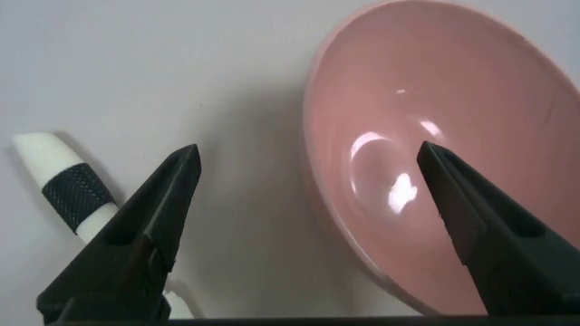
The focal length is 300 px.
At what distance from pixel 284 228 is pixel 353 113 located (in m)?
0.08

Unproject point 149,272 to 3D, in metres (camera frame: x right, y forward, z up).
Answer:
(-0.038, 0.080, -0.029)

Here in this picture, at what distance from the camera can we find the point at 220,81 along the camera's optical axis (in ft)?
0.71

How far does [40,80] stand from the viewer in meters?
0.19

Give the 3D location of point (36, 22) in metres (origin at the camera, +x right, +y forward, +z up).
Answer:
(-0.173, 0.201, 0.099)

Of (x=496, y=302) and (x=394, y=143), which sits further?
(x=394, y=143)

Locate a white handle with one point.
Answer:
(68, 186)

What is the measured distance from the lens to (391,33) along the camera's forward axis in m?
0.16

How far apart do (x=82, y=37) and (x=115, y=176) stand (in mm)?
108

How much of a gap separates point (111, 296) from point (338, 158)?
0.448 ft

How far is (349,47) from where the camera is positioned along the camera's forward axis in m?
0.16

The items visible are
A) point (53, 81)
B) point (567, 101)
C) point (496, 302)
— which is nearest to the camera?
point (496, 302)

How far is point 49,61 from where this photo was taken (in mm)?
194

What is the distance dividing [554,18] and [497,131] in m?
0.30

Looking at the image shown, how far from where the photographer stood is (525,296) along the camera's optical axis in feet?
0.23

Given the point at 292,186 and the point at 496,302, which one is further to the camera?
the point at 292,186

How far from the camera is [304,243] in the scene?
0.611 feet

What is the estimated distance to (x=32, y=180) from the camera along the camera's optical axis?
0.547ft
